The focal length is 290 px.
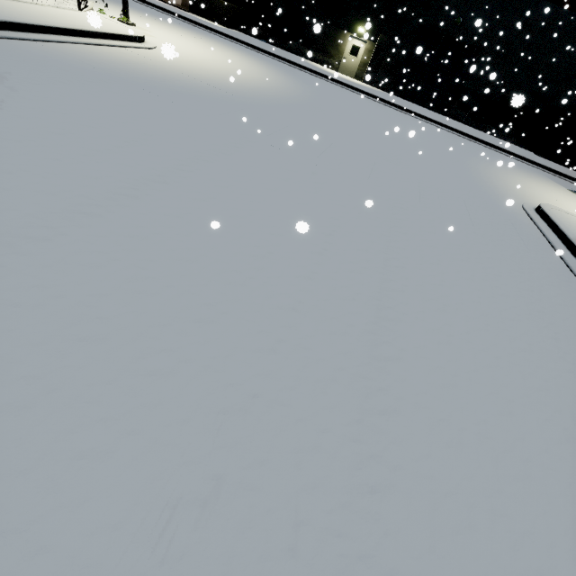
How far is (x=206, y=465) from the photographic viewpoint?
196 cm

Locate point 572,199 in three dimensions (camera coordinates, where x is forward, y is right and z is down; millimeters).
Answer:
(13961, 13808, -4297)

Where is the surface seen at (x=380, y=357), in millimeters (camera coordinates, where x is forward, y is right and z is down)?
(3094, 991, 749)

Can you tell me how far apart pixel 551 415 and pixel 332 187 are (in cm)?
504

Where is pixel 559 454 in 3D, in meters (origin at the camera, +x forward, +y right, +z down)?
(2.87, 2.70, 1.65)

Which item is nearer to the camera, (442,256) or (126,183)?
(126,183)

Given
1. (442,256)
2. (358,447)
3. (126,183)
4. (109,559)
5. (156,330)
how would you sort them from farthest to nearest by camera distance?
(442,256) > (126,183) > (156,330) > (358,447) > (109,559)

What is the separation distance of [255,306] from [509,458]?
9.24 feet

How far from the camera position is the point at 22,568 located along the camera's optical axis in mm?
1426

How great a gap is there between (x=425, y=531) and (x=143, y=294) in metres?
3.00

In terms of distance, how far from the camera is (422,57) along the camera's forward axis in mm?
22578

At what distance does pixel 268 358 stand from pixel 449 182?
9.61 metres

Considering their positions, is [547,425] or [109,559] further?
[547,425]

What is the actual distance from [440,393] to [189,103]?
332 inches

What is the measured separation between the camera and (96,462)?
1.79 meters

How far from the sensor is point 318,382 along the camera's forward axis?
2.66 metres

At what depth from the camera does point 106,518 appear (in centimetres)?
163

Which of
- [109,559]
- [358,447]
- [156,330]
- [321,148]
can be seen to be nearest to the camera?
[109,559]

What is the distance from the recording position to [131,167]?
173 inches

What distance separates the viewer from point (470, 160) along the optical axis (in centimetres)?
1343

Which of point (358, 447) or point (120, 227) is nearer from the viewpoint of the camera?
point (358, 447)

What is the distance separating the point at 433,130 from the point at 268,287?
1906 centimetres

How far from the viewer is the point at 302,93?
44.2 feet
